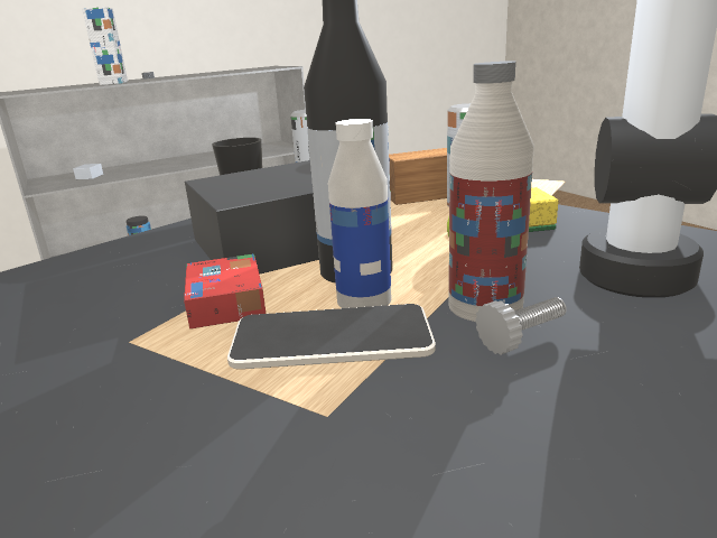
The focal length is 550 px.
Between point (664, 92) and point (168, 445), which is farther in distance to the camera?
point (664, 92)

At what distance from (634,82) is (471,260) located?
0.195 metres

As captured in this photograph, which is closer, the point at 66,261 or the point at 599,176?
the point at 599,176

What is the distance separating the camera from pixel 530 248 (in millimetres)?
606

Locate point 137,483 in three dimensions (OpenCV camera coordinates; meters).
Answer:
(-0.126, 0.123, 0.307)

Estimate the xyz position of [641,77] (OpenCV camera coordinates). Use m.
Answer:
(0.224, -0.151, 0.445)

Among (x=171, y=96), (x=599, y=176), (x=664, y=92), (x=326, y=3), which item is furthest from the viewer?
(x=171, y=96)

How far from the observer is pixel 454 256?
457mm

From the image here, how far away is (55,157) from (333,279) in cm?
157.0

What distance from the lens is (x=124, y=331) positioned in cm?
47.8

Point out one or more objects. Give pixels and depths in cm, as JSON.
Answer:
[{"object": "bottle", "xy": [360, 219], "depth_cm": 45.2}, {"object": "box", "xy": [257, 215], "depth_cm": 55.6}, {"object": "bolt", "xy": [509, 323], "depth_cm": 39.4}]

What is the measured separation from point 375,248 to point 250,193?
19.2 centimetres

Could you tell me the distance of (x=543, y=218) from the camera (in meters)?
0.646

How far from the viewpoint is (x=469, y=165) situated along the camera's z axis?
415 millimetres

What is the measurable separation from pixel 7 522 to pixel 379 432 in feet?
0.691

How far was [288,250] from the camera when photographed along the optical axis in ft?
1.921

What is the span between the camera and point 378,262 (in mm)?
472

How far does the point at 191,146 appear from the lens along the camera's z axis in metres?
1.928
